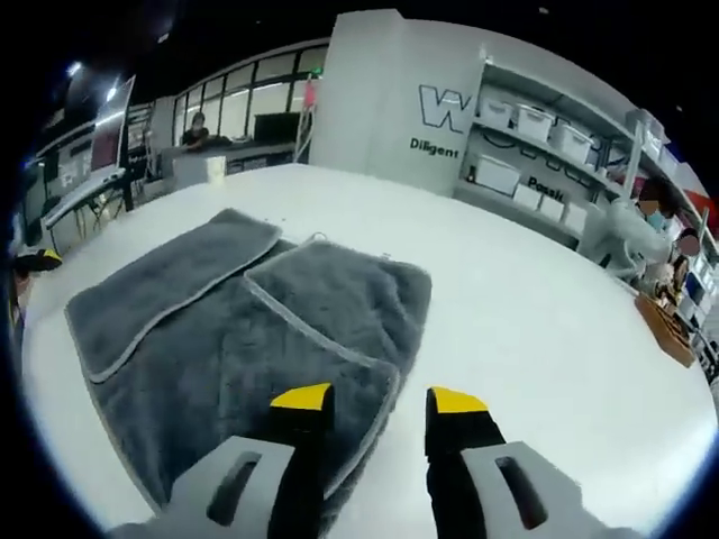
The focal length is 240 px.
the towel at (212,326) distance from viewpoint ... 17.8 cm.
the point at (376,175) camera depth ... 247.8 cm.
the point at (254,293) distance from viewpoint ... 22.3 cm.
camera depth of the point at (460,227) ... 53.1 cm.
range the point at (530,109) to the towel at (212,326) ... 208.9 cm.
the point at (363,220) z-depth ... 45.2 cm.
